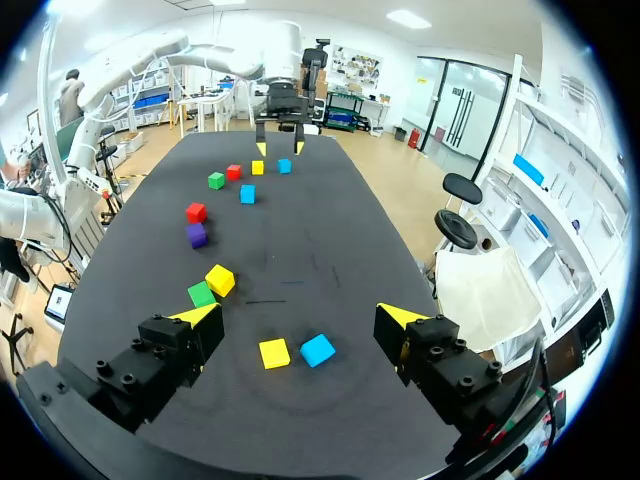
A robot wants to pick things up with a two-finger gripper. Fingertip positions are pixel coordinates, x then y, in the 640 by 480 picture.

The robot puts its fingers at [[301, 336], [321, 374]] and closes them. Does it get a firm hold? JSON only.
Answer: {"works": true}

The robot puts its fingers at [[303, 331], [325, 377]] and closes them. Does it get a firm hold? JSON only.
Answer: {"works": true}

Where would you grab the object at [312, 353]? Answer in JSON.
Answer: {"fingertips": [[297, 363], [332, 343]]}

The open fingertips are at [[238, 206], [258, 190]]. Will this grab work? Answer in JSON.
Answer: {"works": true}

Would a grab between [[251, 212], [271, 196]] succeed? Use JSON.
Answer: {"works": false, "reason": "misses"}

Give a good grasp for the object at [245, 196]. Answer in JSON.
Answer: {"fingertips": [[236, 198], [259, 197]]}

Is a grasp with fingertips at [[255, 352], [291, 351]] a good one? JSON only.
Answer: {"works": true}

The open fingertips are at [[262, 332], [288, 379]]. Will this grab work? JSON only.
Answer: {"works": true}

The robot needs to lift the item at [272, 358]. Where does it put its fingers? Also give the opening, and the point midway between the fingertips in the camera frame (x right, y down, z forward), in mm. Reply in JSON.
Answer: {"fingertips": [[254, 360], [294, 352]], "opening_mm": 52, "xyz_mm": [-40, 154, 229]}

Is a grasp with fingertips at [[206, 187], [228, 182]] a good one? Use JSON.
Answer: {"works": true}

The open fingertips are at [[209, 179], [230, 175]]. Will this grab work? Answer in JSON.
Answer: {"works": false, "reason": "slips"}

